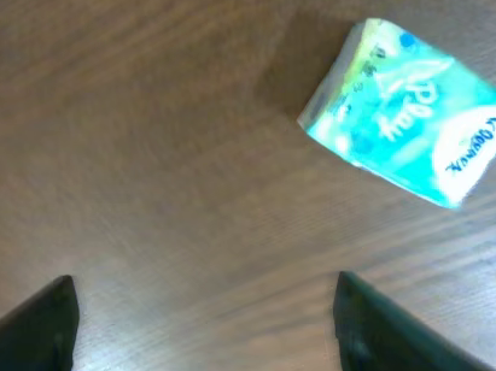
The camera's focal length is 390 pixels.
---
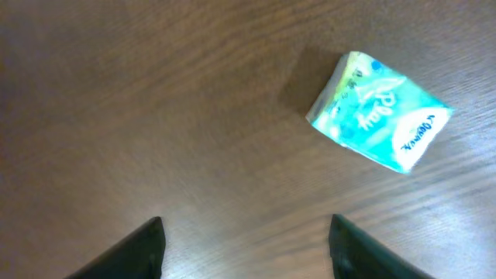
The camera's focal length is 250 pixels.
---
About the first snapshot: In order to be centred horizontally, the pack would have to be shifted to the left.
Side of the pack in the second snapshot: right.
